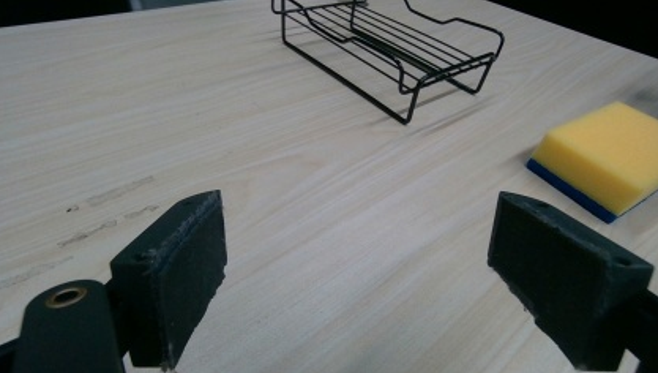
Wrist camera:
**Question:** Which of the sponge near 608,157 and point 628,299 is at the greater distance from the camera? Return JSON.
**Answer:** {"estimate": "sponge near 608,157"}

**Question:** Looking at this photo, what's the depth of point 447,362 in m? Return JSON.
**Answer:** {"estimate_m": 0.162}

**Question:** What's the camera depth reading for point 234,242 in m? Return JSON.
**Answer:** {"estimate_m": 0.199}

